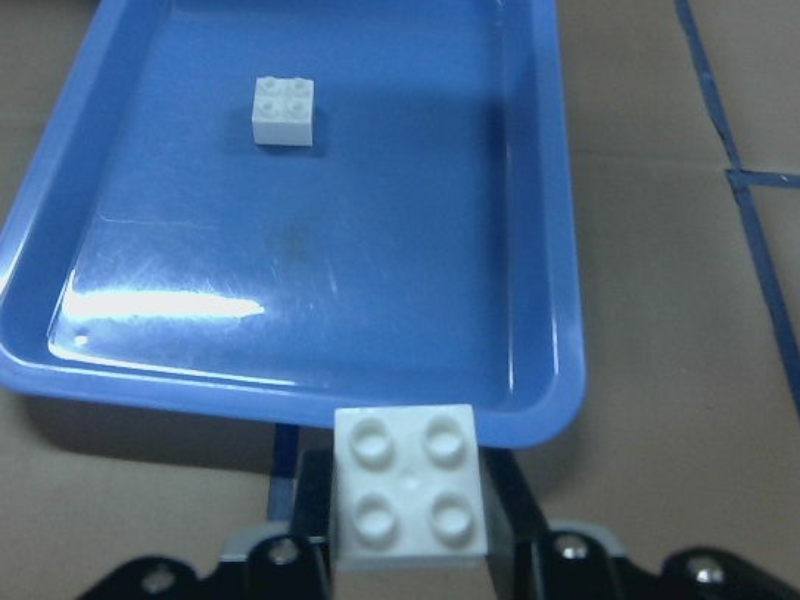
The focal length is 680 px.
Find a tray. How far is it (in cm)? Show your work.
Position in the image: (181, 267)
Edge pixels: (42, 140), (569, 197)
Size in pixels = √((569 − 42)² + (197 − 140)²) = 530 px
Real size ≈ 26.6 cm
Distance = focal length × real size ÷ size in pixels = 680 × 26.6 ÷ 530 = 34.1 cm
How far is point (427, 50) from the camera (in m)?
0.429
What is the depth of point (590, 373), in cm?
32.0
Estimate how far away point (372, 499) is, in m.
0.137
